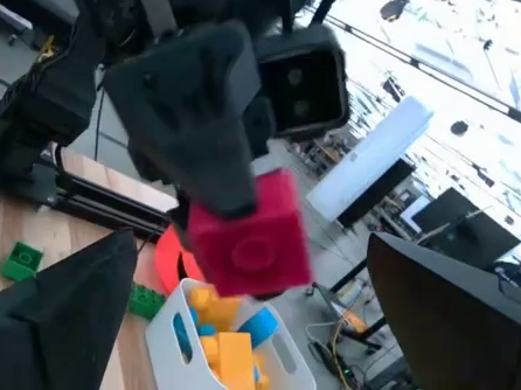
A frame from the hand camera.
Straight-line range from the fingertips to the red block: 3 mm.
